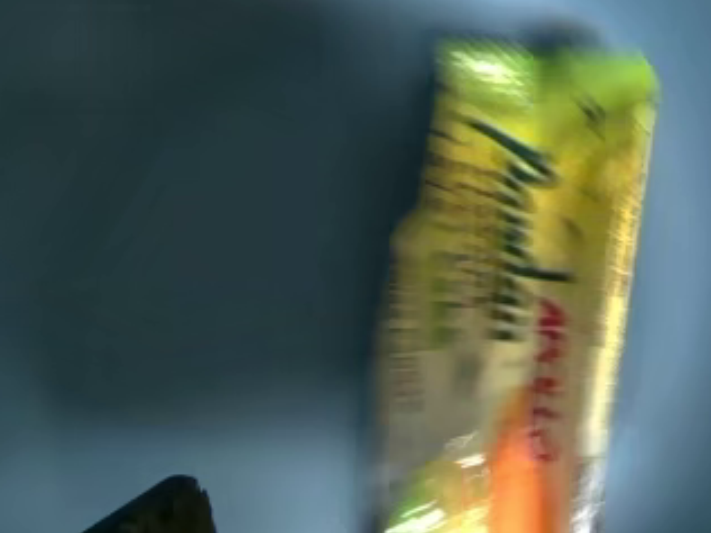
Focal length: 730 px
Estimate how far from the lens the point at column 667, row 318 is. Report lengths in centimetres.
14.2

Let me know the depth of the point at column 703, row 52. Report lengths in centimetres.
12.5

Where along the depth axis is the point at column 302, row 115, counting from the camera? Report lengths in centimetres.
14.6

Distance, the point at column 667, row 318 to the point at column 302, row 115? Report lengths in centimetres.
8.4

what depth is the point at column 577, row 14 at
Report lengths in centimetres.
13.4

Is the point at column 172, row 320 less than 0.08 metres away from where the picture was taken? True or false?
false

